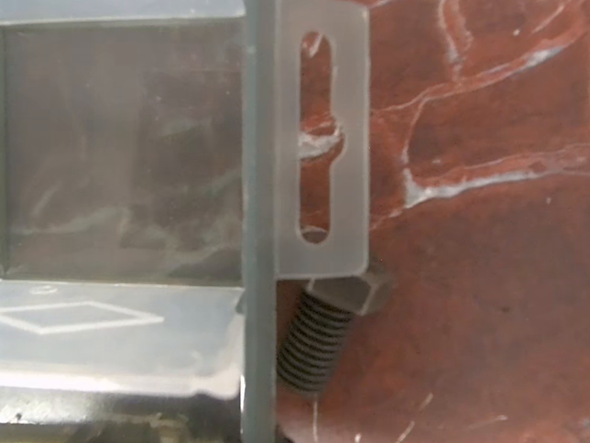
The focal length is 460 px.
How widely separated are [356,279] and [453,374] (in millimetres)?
34

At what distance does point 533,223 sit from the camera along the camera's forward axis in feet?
0.40

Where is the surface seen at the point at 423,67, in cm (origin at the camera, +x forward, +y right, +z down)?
(11.8, 3.2, -3.6)

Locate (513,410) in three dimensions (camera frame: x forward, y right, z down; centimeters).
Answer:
(12.5, 5.4, 4.4)

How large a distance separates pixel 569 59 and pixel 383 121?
1.82 inches

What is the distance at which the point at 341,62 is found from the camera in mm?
117

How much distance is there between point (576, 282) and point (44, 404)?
5.58 inches

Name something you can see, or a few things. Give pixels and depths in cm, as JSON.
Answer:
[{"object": "bolt", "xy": [311, 335], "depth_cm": 11.9}]

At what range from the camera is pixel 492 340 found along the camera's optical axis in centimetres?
12.4

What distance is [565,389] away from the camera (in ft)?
0.41

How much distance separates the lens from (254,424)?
0.07 metres

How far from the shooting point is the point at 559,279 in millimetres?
122

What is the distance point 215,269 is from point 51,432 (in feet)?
0.21

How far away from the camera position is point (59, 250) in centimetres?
11.9

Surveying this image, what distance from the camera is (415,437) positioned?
0.13 meters
